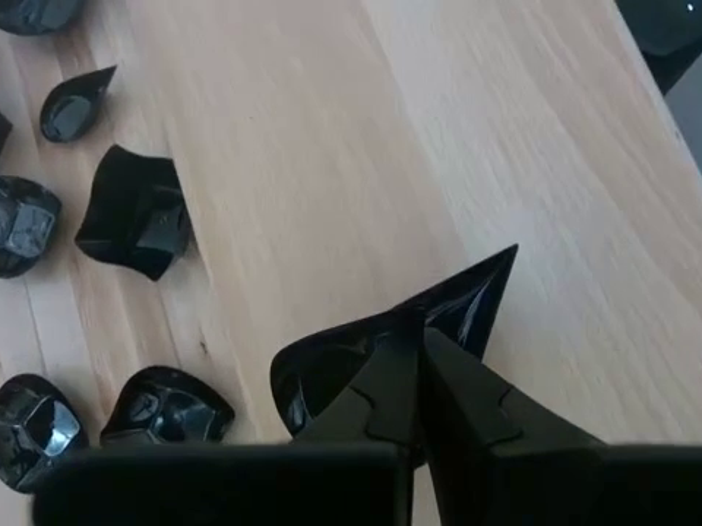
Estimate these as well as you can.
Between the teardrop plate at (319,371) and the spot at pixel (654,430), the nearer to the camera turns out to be the teardrop plate at (319,371).
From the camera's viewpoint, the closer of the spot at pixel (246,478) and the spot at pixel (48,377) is the spot at pixel (246,478).
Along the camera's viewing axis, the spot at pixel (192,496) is 3.6 cm out.
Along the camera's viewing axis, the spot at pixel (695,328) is 15.8 cm out.
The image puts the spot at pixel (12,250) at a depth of 39.4 cm.
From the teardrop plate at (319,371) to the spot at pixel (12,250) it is 37.5 cm.
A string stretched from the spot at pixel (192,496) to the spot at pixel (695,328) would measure 18.0 cm.
